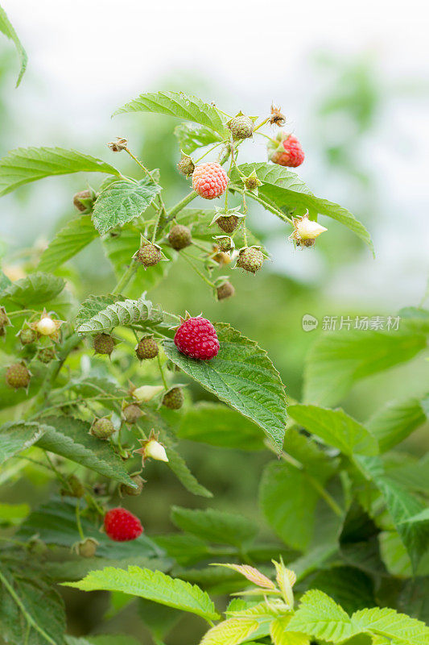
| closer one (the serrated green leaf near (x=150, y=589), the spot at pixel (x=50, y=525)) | the serrated green leaf near (x=150, y=589) |
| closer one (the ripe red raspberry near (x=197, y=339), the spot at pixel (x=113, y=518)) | the ripe red raspberry near (x=197, y=339) |
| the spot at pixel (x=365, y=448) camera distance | 50 centimeters |
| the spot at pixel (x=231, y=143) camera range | 40 centimeters |
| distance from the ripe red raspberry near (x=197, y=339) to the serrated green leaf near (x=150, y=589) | 11 centimeters |
